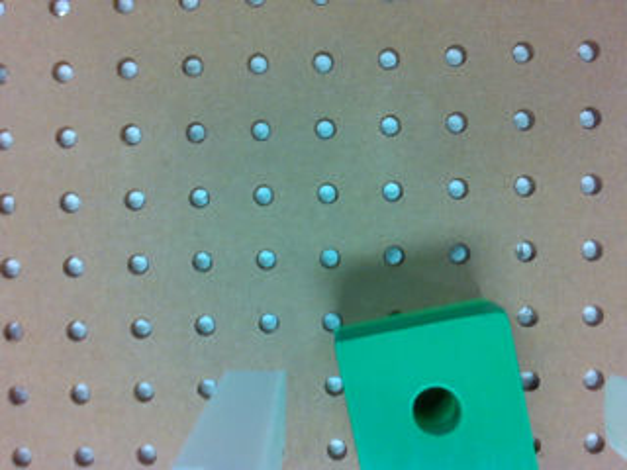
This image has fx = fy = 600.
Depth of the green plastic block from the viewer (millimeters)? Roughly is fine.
approximately 219 mm
